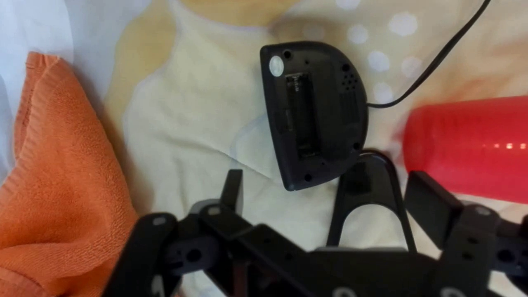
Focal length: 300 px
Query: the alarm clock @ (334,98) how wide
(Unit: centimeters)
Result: About 6.9 centimeters.
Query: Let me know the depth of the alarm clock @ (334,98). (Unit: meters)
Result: About 0.205 meters.
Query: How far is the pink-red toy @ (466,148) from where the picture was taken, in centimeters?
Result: About 18.3 centimeters.
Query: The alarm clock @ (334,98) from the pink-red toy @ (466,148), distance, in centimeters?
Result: About 8.5 centimeters.
